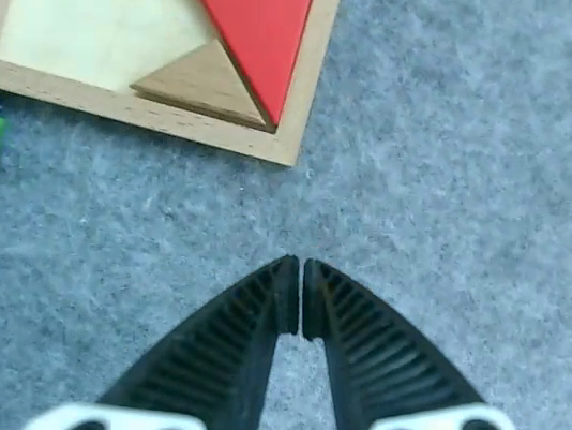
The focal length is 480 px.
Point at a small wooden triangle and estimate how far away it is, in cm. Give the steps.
Location: (204, 83)
Edge pixels: (201, 112), (220, 42)
Apparent size = sqrt((220 - 201)^2 + (112 - 42)^2) = 73 px
Real size: about 2.5 cm
Depth = focal length * real size / apparent size = 480 * 2.5 / 73 = 16.4 cm
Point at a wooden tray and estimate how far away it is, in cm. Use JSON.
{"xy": [51, 49], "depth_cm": 16.3}
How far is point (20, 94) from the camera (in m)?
0.168
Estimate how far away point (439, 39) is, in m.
0.184
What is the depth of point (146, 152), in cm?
17.4
